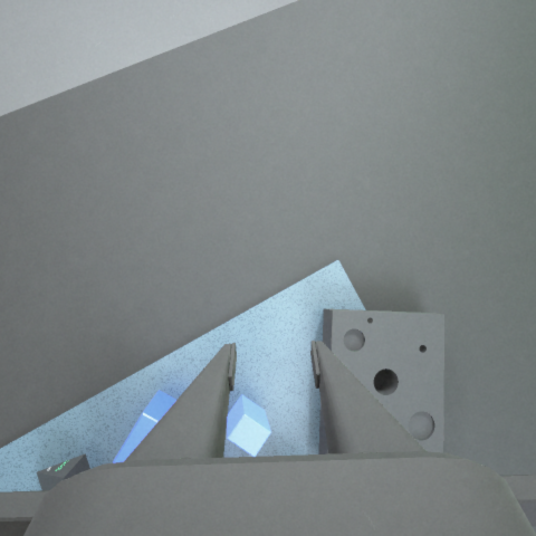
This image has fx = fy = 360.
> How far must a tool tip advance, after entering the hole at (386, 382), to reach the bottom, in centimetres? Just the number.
2.5
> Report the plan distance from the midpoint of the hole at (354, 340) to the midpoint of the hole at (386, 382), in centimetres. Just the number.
4.5
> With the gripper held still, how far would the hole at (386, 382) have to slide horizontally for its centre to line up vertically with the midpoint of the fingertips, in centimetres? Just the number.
13.2
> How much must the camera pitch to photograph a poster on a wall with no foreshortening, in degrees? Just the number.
83
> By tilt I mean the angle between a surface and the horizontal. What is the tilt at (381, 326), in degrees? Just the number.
0
